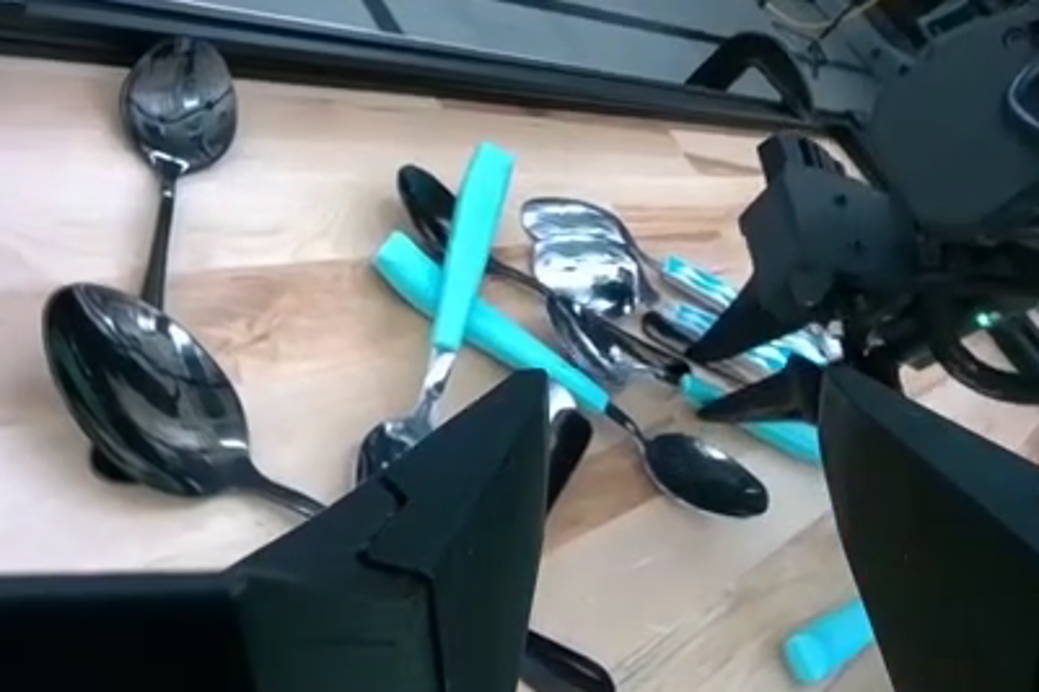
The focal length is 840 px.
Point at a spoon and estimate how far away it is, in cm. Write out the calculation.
Location: (148, 395)
Endpoints: (110, 460), (224, 374)
Size in the image = √((224 - 110)² + (460 - 374)²) = 143 px
Actual size ≈ 3.7 cm
Depth = focal length × actual size / size in the image = 840 × 3.7 / 143 = 21.7 cm
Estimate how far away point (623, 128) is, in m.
0.540
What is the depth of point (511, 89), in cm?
45.9
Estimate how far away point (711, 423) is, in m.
0.400
